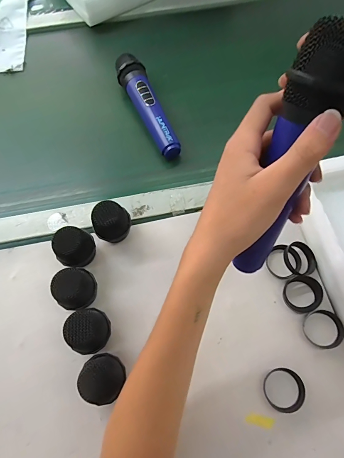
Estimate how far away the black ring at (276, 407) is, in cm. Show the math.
Edge pixels: (283, 367), (283, 413)
Real size across the line of sight ~ 5.1 cm
Apparent size = 413 - 367 = 46 px
Focal length ~ 300 px
Depth = focal length * real size / apparent size = 300 * 5.1 / 46 = 33.3 cm
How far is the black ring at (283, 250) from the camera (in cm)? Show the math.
Edge pixels: (265, 263), (301, 263)
Real size across the line of sight ~ 4.7 cm
Apparent size = 301 - 265 = 36 px
Depth = focal length * real size / apparent size = 300 * 4.7 / 36 = 39.2 cm
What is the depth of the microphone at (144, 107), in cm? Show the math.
Edge pixels: (122, 54), (171, 161)
Real size across the line of sight ~ 18.8 cm
Apparent size = sqrt((171 - 122)**2 + (161 - 54)**2) = 118 px
Depth = focal length * real size / apparent size = 300 * 18.8 / 118 = 47.8 cm
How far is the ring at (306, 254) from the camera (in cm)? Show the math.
Edge pixels: (299, 241), (299, 275)
Real size across the line of sight ~ 4.3 cm
Apparent size = 275 - 241 = 34 px
Depth = focal length * real size / apparent size = 300 * 4.3 / 34 = 37.9 cm
